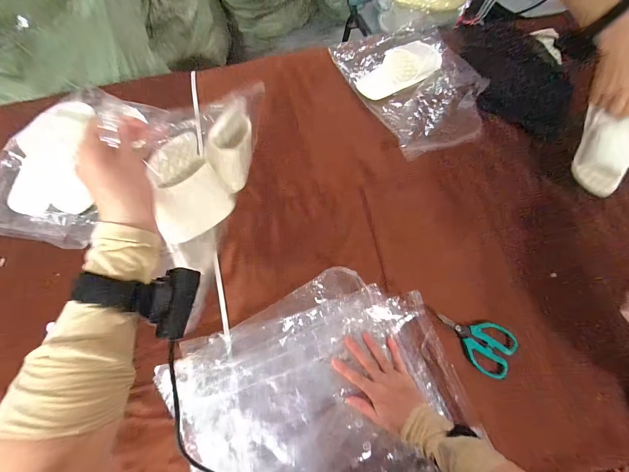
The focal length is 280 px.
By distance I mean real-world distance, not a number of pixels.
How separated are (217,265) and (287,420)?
29.7 cm

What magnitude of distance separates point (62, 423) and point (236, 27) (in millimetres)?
1945

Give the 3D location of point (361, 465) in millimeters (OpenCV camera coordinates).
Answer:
(74, 362, 439)

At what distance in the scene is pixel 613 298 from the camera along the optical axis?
49.9cm

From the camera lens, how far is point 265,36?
1693mm

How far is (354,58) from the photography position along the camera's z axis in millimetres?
688

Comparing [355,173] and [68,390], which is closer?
[68,390]

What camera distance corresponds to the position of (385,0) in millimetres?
1055

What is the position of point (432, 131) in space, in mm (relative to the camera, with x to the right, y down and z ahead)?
(266, -235, 625)

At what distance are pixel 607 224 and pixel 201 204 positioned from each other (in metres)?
0.745

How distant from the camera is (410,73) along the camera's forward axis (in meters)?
0.660

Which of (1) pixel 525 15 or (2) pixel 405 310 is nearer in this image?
(2) pixel 405 310

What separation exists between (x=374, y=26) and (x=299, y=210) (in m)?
1.106

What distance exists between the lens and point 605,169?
557mm

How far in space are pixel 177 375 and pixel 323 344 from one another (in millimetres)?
248

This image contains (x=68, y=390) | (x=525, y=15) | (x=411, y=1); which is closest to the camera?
(x=68, y=390)

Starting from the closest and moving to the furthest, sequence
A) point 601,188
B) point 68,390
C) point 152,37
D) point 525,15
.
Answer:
point 68,390 → point 601,188 → point 525,15 → point 152,37

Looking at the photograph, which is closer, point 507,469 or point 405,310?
point 507,469

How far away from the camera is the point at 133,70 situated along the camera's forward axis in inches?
34.49

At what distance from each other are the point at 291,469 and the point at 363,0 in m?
1.563

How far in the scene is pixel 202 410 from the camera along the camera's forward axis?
1.505ft

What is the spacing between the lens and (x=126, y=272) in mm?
243

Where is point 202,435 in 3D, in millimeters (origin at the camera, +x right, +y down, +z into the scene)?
(-181, 321, 449)
